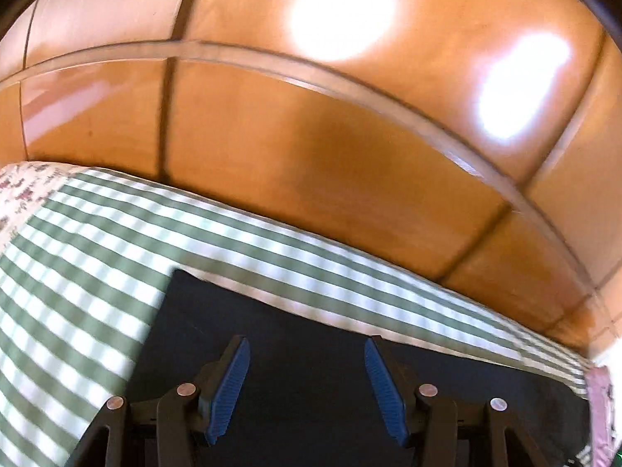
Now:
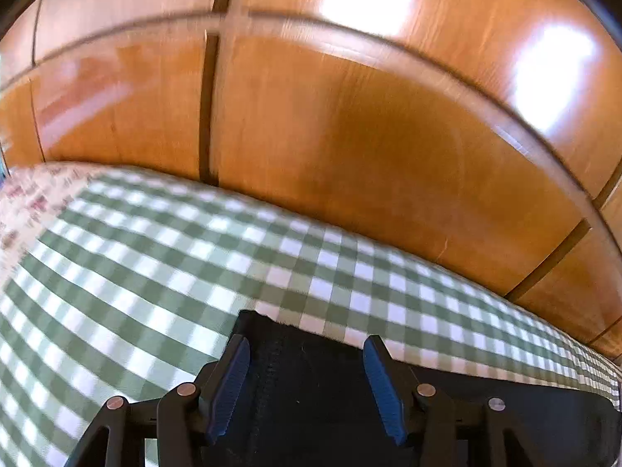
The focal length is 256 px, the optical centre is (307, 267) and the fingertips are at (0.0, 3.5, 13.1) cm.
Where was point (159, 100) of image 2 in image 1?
[124, 110]
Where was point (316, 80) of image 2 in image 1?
[265, 101]
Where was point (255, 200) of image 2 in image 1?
[202, 196]
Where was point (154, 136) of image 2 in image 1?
[120, 140]
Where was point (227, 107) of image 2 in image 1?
[180, 119]
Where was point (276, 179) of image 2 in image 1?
[222, 180]
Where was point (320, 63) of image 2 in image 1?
[269, 87]
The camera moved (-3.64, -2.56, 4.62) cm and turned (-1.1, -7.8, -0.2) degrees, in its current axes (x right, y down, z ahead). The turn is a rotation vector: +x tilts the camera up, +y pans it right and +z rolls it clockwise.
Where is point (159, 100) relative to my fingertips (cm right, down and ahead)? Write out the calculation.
Same point in image 1: (124, 110)
Lens distortion: too large to triangulate
Depth ≈ 16.8 cm
Right of the camera ≈ -13.6 cm
Down from the camera ≈ -15.3 cm
From the fingertips = (right, down, depth) - fingertips = (-13.6, -15.3, 16.8) - (0.0, 3.5, 13.1) = (-13.6, -18.8, 3.7) cm
Would closing now pinch that exact spot? no
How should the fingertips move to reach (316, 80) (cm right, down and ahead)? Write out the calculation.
Same point in image 1: (265, 101)
Lens distortion: too large to triangulate
Depth ≈ 14.8 cm
Right of the camera ≈ 0.6 cm
Down from the camera ≈ -13.4 cm
From the fingertips = (right, down, depth) - fingertips = (0.6, -13.4, 14.8) - (0.0, 3.5, 13.1) = (0.6, -16.9, 1.7) cm
Would closing now pinch that exact spot? no
